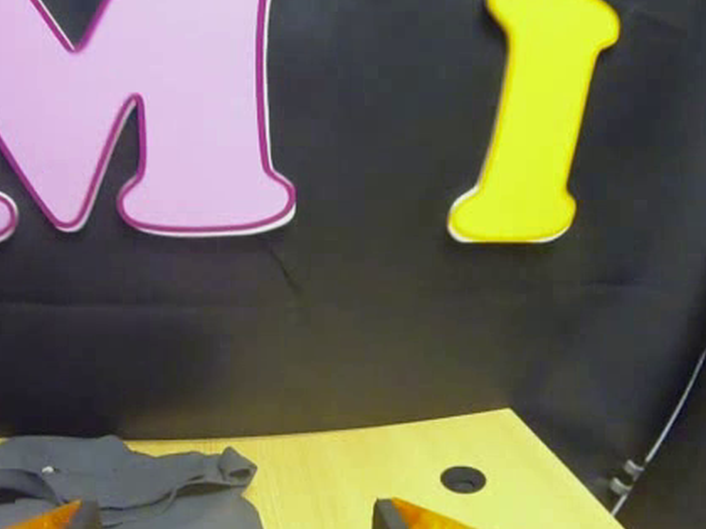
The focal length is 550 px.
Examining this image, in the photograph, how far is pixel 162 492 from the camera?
0.465 metres

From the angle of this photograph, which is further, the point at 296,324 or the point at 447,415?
the point at 447,415

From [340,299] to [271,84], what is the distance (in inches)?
9.47

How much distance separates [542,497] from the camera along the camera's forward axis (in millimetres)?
512

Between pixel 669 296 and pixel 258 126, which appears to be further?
pixel 669 296

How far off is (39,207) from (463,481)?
0.530 metres

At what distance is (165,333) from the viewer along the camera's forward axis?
493 mm

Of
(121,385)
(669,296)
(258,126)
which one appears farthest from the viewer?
(669,296)

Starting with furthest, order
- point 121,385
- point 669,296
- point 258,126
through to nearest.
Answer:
point 669,296, point 121,385, point 258,126

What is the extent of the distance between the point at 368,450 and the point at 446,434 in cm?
10.7

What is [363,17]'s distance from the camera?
0.398 m

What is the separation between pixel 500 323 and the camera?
0.605m

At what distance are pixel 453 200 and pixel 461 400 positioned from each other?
1.027ft

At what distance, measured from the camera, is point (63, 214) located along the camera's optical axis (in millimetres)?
396

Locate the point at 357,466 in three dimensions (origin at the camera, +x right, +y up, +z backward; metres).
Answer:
(0.013, -0.257, -0.574)

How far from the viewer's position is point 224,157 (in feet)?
1.369

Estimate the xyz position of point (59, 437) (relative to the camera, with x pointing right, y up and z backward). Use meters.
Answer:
(-0.333, -0.232, -0.528)

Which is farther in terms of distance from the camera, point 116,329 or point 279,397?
point 279,397

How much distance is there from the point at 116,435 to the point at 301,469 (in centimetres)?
22.4

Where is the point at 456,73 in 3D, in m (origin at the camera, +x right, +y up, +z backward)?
(0.097, 0.187, -0.440)

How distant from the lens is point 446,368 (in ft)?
2.044

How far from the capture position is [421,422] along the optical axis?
66.8 centimetres

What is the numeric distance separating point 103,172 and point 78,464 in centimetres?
36.1
